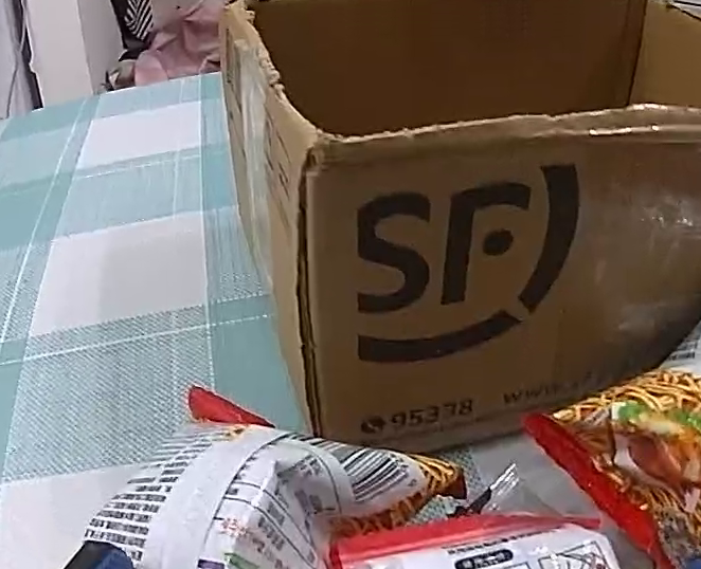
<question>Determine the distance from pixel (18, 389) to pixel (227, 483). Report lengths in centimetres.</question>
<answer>Just about 17.6 centimeters.</answer>
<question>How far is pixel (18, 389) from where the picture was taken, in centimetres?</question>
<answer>Pixel (18, 389) sits about 27.7 centimeters away.</answer>
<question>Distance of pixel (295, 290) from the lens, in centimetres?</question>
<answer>The camera is 18.5 centimeters from pixel (295, 290).</answer>
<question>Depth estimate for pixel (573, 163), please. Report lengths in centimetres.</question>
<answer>Its depth is about 16.7 centimeters.</answer>
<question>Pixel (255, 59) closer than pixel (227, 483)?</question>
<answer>no</answer>
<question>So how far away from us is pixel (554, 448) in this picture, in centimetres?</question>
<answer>Looks like 17.7 centimeters.</answer>
